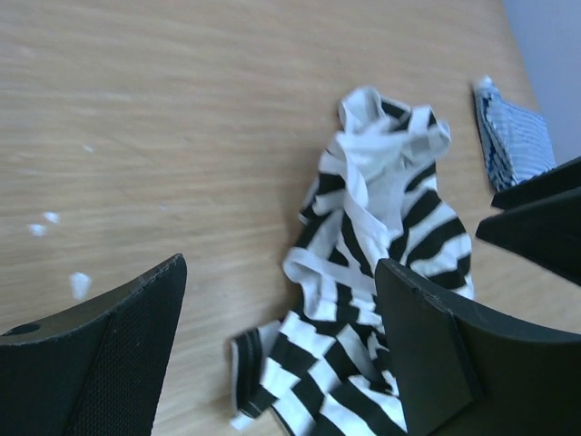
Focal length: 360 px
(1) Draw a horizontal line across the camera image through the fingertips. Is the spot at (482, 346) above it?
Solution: No.
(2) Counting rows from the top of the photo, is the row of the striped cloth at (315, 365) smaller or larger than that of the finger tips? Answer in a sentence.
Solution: The row number is larger for the striped cloth at (315, 365).
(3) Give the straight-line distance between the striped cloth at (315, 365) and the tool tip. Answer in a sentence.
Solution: The striped cloth at (315, 365) is 6.4 inches away.
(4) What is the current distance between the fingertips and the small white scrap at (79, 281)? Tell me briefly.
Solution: Approximately 5.6 inches.
